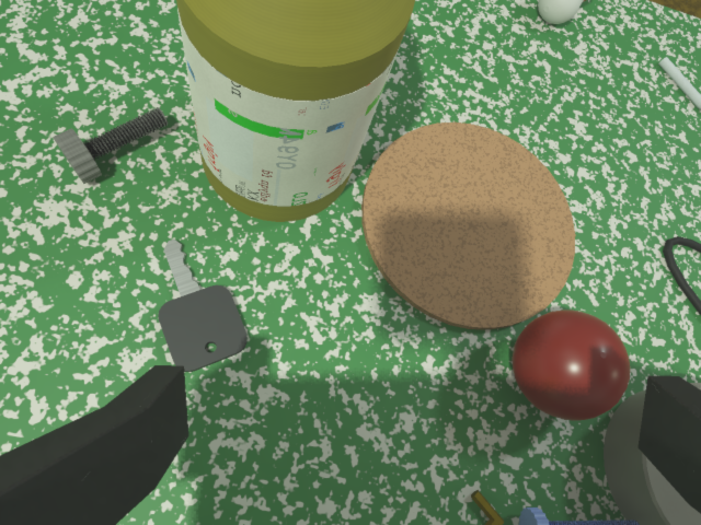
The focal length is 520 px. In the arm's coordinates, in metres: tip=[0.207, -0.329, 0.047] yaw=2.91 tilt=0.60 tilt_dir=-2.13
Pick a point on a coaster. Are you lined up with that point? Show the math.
Coaster: at (468, 225)
Going straight down, the gripper lands at: (350, 422)
Error right in the image ≈ 0.049 m
Error up in the image ≈ 0.081 m
Image right, in the arm's axes = (cos(yaw), sin(yaw)) = (cos(2.91), sin(2.91)) = (-0.973, 0.230)
Image up, in the arm's axes = (-sin(yaw), cos(yaw)) = (-0.230, -0.973)
Move = error right * image right + error up * image up = 0.049 * (-0.973, 0.230) + 0.081 * (-0.230, -0.973) = (-0.066, -0.068) m
Goal = tip + move = (0.207, -0.329) + (-0.066, -0.068) = (0.141, -0.397) m
Length of the move = sqrt((-0.066)^2 + (-0.068)^2) = 0.095 m
Lined up (within 0.02 m)? 0.095 >= 0.02, so no
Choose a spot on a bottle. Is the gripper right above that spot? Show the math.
Bottle: at (286, 94)
Going straight down, the gripper lands at: (350, 422)
Error right in the image ≈ -0.034 m
Error up in the image ≈ 0.076 m
Image right, in the arm's axes = (cos(yaw), sin(yaw)) = (cos(2.91), sin(2.91)) = (-0.973, 0.230)
Image up, in the arm's axes = (-sin(yaw), cos(yaw)) = (-0.230, -0.973)
Move = error right * image right + error up * image up = -0.034 * (-0.973, 0.230) + 0.076 * (-0.230, -0.973) = (0.016, -0.082) m
Goal = tip + move = (0.207, -0.329) + (0.016, -0.082) = (0.223, -0.411) m
Length of the move = sqrt(0.016^2 + (-0.082)^2) = 0.084 m
Lined up (within 0.02 m)? 0.084 >= 0.02, so no
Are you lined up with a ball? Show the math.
Ball: at (571, 364)
Going straight down, the gripper lands at: (350, 422)
Error right in the image ≈ 0.067 m
Error up in the image ≈ 0.019 m
Image right, in the arm's axes = (cos(yaw), sin(yaw)) = (cos(2.91), sin(2.91)) = (-0.973, 0.230)
Image up, in the arm's axes = (-sin(yaw), cos(yaw)) = (-0.230, -0.973)
Move = error right * image right + error up * image up = 0.067 * (-0.973, 0.230) + 0.019 * (-0.230, -0.973) = (-0.070, -0.003) m
Goal = tip + move = (0.207, -0.329) + (-0.070, -0.003) = (0.137, -0.332) m
Length of the move = sqrt((-0.070)^2 + (-0.003)^2) = 0.070 m
Lined up (within 0.02 m)? 0.070 >= 0.02, so no
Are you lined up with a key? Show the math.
Key: at (198, 318)
Going straight down, the gripper lands at: (350, 422)
Error right in the image ≈ -0.057 m
Error up in the image ≈ 0.034 m
Image right, in the arm's axes = (cos(yaw), sin(yaw)) = (cos(2.91), sin(2.91)) = (-0.973, 0.230)
Image up, in the arm's axes = (-sin(yaw), cos(yaw)) = (-0.230, -0.973)
Move = error right * image right + error up * image up = -0.057 * (-0.973, 0.230) + 0.034 * (-0.230, -0.973) = (0.048, -0.046) m
Goal = tip + move = (0.207, -0.329) + (0.048, -0.046) = (0.255, -0.375) m
Length of the move = sqrt(0.048^2 + (-0.046)^2) = 0.066 m
Lined up (within 0.02 m)? 0.066 >= 0.02, so no
